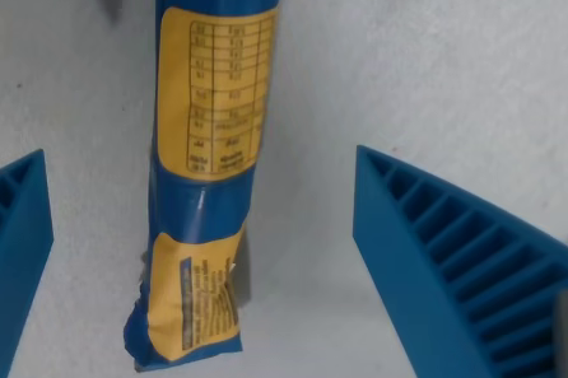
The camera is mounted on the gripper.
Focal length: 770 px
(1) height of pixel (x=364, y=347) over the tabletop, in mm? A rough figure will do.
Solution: 0 millimetres.
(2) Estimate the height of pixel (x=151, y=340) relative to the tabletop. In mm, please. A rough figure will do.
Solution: 27 millimetres.
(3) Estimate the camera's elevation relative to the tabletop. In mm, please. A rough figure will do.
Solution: 231 millimetres.
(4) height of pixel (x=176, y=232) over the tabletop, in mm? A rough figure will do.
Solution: 32 millimetres.
